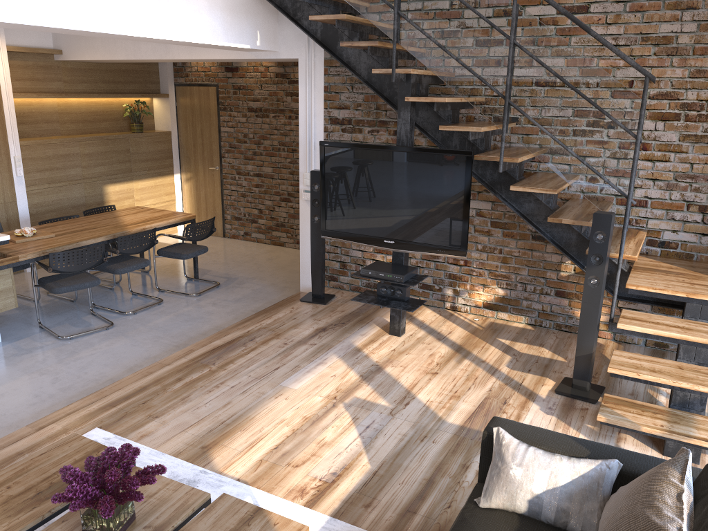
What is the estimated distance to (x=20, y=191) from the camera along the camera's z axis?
22.6ft

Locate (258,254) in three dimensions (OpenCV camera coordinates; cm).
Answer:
(-125, -26, 803)

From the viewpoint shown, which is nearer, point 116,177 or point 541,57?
point 541,57

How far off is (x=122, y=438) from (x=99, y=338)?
2105 millimetres

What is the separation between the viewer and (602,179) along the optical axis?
374 cm

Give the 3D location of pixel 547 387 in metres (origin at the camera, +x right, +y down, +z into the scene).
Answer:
(1.30, 0.76, 4.12)

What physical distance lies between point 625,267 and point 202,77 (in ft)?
20.7

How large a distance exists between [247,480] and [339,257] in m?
3.14

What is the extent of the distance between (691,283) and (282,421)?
2.73m

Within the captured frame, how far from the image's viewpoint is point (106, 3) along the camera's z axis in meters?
4.02

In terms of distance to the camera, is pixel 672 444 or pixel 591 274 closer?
pixel 672 444

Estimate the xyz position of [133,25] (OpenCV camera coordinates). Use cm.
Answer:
(-152, -172, 424)

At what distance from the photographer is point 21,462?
2.60m

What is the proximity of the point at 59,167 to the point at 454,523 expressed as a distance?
6.66 metres

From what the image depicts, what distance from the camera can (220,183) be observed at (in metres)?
8.69

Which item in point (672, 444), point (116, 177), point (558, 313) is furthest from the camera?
point (116, 177)

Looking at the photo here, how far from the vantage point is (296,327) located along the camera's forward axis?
507 cm

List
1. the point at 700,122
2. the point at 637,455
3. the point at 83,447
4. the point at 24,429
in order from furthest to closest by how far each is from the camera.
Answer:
1. the point at 700,122
2. the point at 24,429
3. the point at 83,447
4. the point at 637,455

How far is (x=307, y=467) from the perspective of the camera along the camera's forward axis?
3.20 metres

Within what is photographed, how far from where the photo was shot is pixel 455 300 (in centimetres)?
548

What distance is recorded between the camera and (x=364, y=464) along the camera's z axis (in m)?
3.24

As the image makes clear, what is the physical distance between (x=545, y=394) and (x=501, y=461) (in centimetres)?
181

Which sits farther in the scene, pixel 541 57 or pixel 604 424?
pixel 541 57
